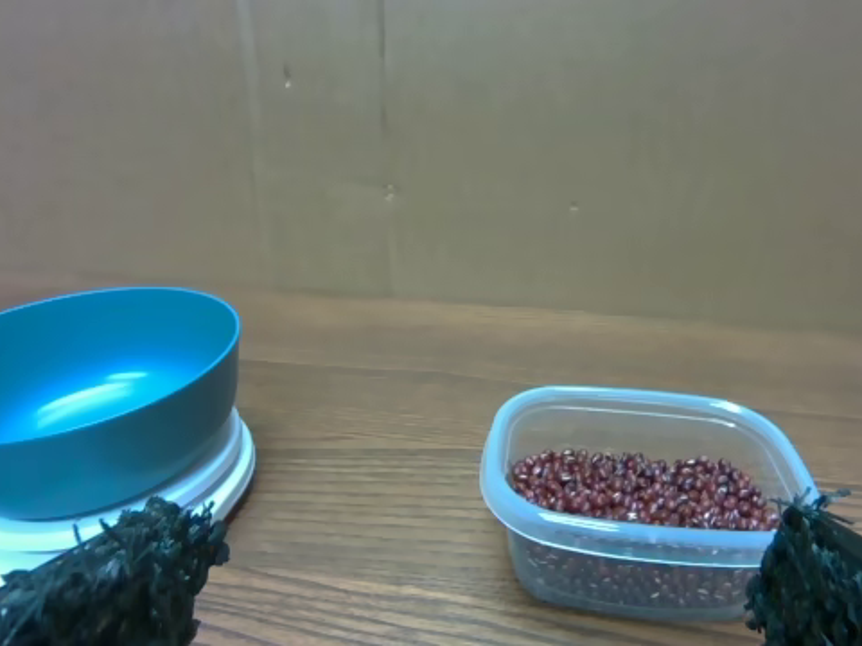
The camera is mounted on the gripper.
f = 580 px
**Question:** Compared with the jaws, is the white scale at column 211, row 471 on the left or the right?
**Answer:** left

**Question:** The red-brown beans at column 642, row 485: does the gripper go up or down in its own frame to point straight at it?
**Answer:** down

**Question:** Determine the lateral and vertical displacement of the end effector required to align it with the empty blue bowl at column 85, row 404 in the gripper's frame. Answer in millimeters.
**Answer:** left 262 millimeters, down 131 millimeters

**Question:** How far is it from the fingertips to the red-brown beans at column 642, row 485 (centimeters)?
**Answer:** 24.2 centimeters

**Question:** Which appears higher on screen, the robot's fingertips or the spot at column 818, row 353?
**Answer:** the spot at column 818, row 353

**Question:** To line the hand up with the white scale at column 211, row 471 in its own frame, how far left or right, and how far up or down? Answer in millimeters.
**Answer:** left 156 millimeters, down 137 millimeters

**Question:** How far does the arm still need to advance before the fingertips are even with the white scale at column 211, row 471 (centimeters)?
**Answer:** 18.3 centimeters

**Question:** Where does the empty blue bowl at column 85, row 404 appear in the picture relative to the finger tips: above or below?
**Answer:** above

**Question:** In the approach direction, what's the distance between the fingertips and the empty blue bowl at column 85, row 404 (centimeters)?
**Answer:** 23.9 centimeters

